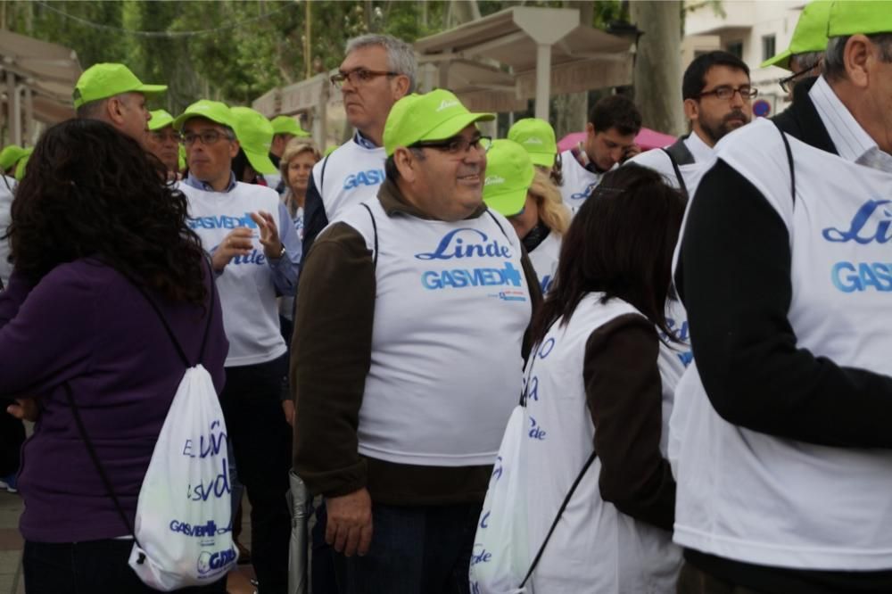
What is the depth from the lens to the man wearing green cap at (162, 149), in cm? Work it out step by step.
Opposite edges: (162, 109), (171, 180)
Actual span across the view ≈ 38.0 cm
Apparent span = sqrt((171 - 162)^2 + (180 - 109)^2) = 72 px
Focal length ≈ 1400 px
Depth = focal length * actual span / apparent span = 1400 * 38.0 / 72 = 738.9 cm
